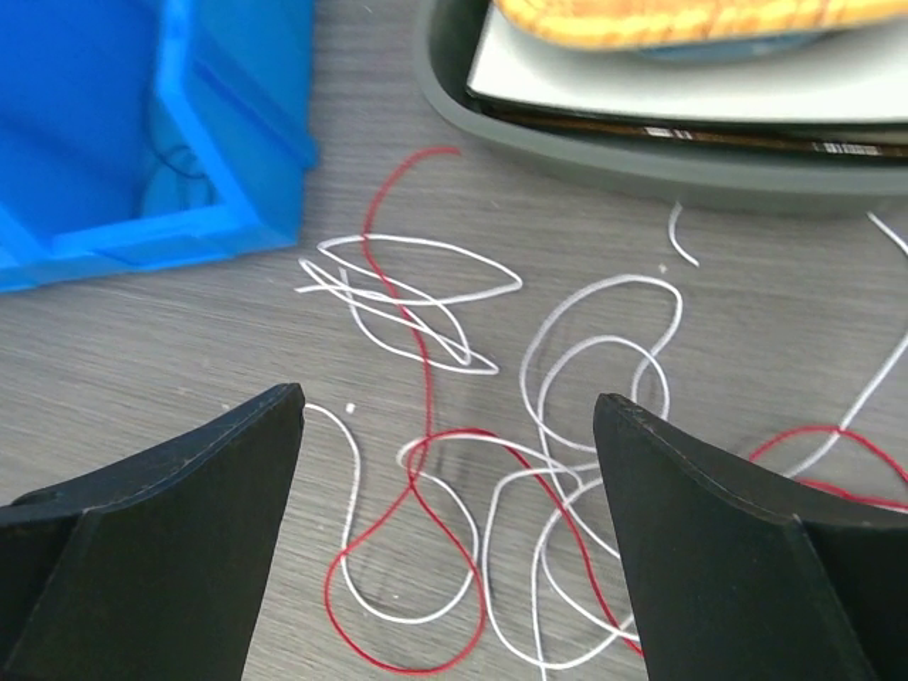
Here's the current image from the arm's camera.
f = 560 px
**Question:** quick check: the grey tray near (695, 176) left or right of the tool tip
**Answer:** right

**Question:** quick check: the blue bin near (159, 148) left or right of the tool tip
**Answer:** left

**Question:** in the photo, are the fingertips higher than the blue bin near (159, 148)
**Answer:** no

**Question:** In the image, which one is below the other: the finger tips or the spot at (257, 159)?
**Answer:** the finger tips

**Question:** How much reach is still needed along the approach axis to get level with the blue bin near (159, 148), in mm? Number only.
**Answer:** 258

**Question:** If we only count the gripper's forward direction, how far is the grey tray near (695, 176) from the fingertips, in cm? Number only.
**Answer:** 9.6

